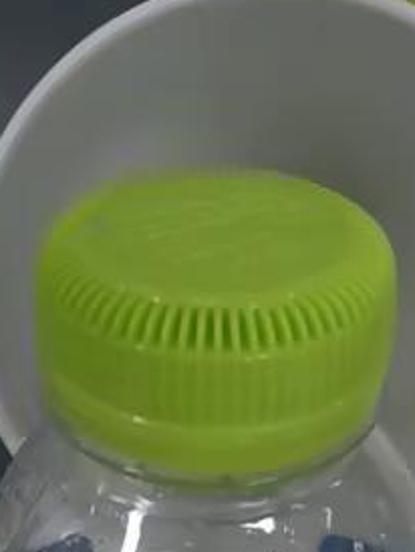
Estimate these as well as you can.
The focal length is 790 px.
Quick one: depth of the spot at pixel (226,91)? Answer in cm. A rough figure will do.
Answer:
35 cm
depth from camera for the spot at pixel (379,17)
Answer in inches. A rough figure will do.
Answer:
11 in
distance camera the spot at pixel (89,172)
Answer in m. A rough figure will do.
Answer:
0.33 m
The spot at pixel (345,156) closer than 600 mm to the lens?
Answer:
yep
